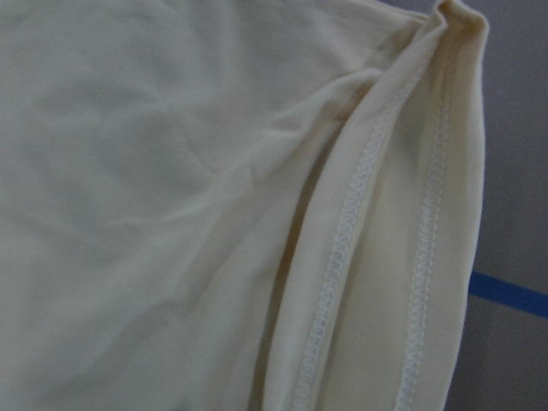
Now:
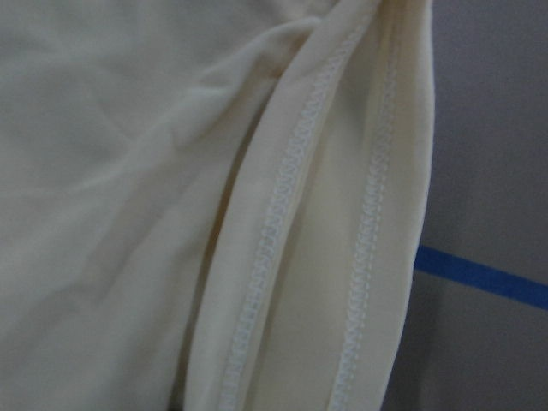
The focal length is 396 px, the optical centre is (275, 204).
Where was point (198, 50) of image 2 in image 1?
[271, 98]
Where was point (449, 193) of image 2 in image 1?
[495, 222]
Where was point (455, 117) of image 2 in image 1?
[499, 153]
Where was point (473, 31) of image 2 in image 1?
[513, 75]
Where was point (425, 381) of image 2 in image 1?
[478, 397]
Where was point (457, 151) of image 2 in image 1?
[502, 183]
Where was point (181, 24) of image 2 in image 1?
[256, 75]
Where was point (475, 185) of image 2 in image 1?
[520, 215]
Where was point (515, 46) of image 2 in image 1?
out of view
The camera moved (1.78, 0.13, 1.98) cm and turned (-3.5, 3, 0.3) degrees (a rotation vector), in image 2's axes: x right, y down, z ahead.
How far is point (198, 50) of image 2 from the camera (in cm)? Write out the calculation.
Match in image 1: (271, 98)
Lens distortion: small
Corrected for the turn = (271, 98) rotated by (3.5, -3, -0.3) degrees = (249, 71)
Parallax in x = 249 - 198 = 51 px
Pixels from centre = 249 - 275 = -26 px
Depth = (focal length * move right - pixels from centre * move ahead) / parallax = (396 * 1.78 - (-26) * 1.98) / 51 = (704.88 - (-51.48)) / 51 = 756.36 / 51 = 14.8 cm
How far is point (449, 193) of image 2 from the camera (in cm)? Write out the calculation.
Match in image 1: (495, 222)
Lens distortion: small
Corrected for the turn = (495, 222) rotated by (3.5, -3, -0.3) degrees = (468, 197)
Parallax in x = 468 - 449 = 19 px
Pixels from centre = 468 - 275 = 193 px
Depth = (focal length * move right - pixels from centre * move ahead) / parallax = (396 * 1.78 - 193 * 1.98) / 19 = (704.88 - 382.14) / 19 = 322.74 / 19 = 17.0 cm
